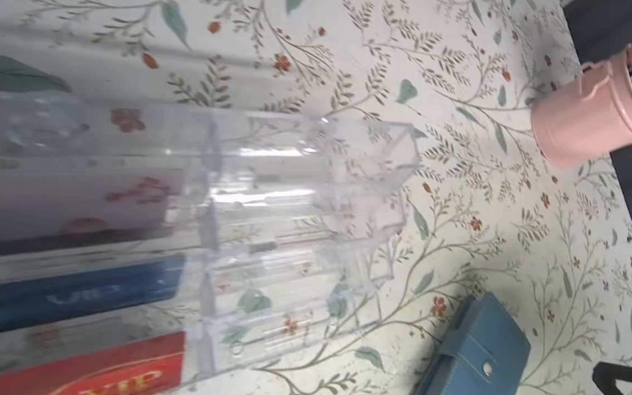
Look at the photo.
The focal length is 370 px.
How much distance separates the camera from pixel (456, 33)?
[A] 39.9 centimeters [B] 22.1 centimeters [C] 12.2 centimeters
[A] 39.9 centimeters
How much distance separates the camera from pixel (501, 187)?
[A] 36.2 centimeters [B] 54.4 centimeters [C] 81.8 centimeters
[A] 36.2 centimeters
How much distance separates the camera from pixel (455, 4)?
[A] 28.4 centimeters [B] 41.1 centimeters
[B] 41.1 centimeters
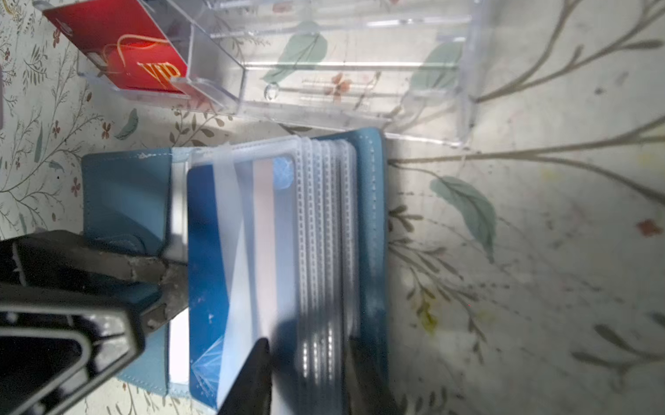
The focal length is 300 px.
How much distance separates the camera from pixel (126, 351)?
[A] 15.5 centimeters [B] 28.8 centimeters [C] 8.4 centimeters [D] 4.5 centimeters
[C] 8.4 centimeters
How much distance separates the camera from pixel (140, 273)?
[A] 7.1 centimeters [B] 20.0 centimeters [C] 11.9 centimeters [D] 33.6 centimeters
[C] 11.9 centimeters
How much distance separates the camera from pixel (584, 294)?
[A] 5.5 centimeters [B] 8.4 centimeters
[B] 8.4 centimeters
